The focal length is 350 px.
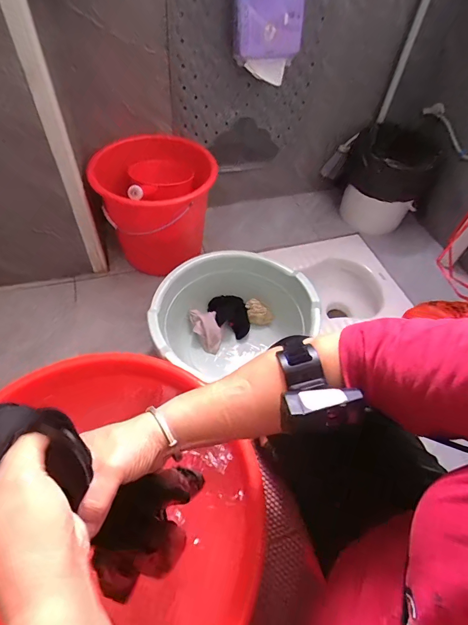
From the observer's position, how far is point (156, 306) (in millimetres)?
787

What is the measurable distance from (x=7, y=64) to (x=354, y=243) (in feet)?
3.38

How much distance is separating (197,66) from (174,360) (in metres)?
0.75

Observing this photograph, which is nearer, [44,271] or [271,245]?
[44,271]

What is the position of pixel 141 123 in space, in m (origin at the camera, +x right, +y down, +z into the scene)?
(-0.273, -0.553, 1.034)

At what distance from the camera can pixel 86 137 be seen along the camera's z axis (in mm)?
1073

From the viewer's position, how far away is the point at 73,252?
3.182ft

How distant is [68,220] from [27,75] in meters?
0.33

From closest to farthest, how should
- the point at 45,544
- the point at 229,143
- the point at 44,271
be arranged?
the point at 45,544 < the point at 44,271 < the point at 229,143

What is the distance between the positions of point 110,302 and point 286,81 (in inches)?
32.31

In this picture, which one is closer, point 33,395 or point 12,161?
point 33,395

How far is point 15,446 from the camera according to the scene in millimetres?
224

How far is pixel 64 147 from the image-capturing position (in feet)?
2.51

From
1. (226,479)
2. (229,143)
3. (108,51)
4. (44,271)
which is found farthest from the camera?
(229,143)

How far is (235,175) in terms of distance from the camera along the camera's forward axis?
1229 mm

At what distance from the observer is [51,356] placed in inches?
32.99

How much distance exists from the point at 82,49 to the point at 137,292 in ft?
2.00

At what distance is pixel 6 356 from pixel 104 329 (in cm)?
24.5

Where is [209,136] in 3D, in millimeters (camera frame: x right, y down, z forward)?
(-73, -528, 1059)

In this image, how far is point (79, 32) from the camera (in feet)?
2.71

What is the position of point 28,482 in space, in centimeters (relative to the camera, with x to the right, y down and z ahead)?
(-12.2, 10.1, 21.0)

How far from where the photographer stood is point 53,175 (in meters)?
0.80
